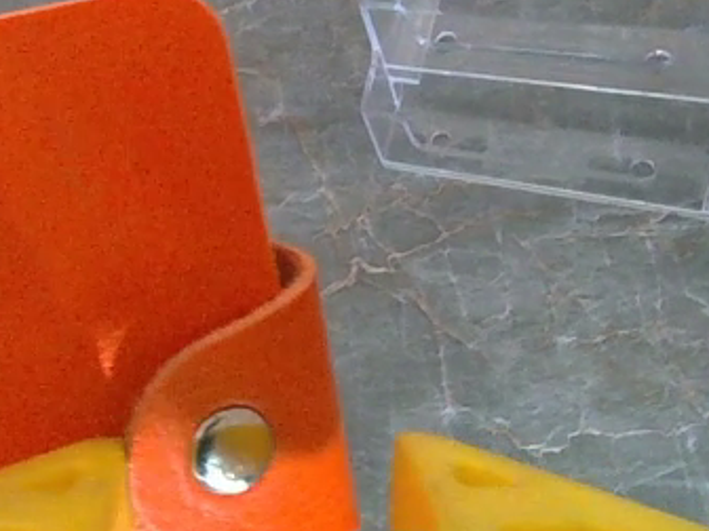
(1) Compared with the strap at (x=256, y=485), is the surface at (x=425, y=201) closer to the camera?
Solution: No.
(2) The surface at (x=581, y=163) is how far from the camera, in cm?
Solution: 25.9 cm.
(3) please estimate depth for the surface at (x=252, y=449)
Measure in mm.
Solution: 91 mm.
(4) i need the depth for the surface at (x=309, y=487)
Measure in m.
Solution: 0.095 m.
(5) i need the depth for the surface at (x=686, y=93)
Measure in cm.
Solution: 23.2 cm.
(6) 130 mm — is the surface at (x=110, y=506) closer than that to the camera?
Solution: Yes.
